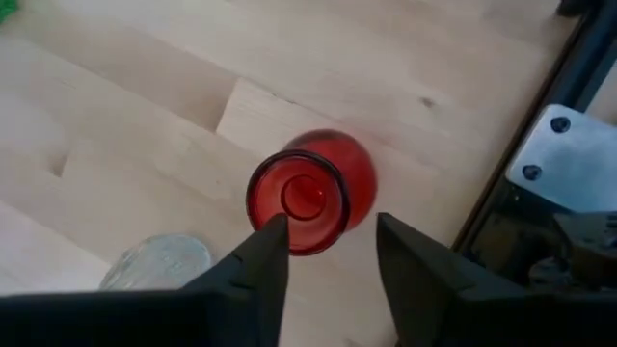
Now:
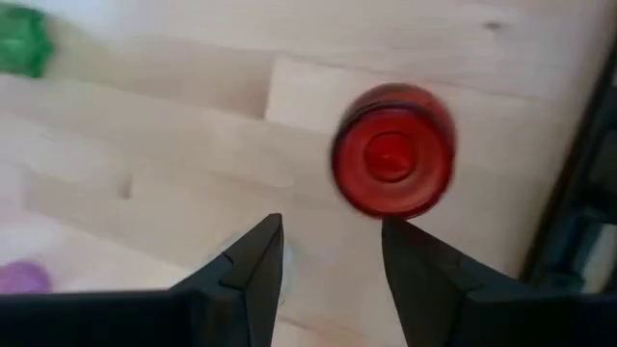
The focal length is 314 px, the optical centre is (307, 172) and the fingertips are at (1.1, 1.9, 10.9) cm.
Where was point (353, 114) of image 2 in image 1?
[281, 152]
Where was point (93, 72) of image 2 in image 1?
[57, 43]
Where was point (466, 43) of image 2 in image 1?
[403, 111]
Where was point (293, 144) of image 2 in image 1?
[235, 160]
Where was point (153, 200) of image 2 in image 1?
[85, 184]
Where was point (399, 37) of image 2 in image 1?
[348, 90]
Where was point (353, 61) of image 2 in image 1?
[304, 100]
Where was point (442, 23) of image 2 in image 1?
[387, 89]
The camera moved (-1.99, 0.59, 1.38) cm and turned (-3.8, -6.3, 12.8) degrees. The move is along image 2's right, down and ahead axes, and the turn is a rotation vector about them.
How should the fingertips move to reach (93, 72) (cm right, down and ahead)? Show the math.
Same point in image 1: (57, 43)
Lens distortion: small, but the shift is too small to rely on once the turn is undone
Depth ≈ 26.4 cm
Right of the camera ≈ -18.2 cm
Down from the camera ≈ -8.5 cm
Offset = (right, down, depth) - fingertips = (-18.2, -8.5, 26.4) - (1.1, 1.9, 10.9) = (-19.3, -10.4, 15.5) cm
Between the fingers? no
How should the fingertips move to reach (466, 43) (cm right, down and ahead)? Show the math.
Same point in image 1: (403, 111)
Lens distortion: small
With the camera's turn undone = (403, 111) rotated by (3.8, 6.3, -12.8) degrees = (425, 61)
Shift in x = 425 - 466 = -41 px
Pixels from centre = 425 - 307 = 118 px
Depth = (focal length × move right - pixels from centre × move ahead) / shift = (314 × (-1.99) - 118 × 1.38) / (-41) = (-624.86 - 162.84) / (-41) = -787.7 / (-41) = 19.2 cm
Right of the camera = (x - centre x) × depth / focal length = (466 - 307) × 19.2 / 314 = 9.7 cm
Down from the camera = (y - centre y) × depth / focal length = (43 - 172) × 19.2 / 314 = -7.9 cm
Offset = (right, down, depth) - fingertips = (9.7, -7.9, 19.2) - (1.1, 1.9, 10.9) = (8.6, -9.8, 8.3) cm
Between the fingers? no
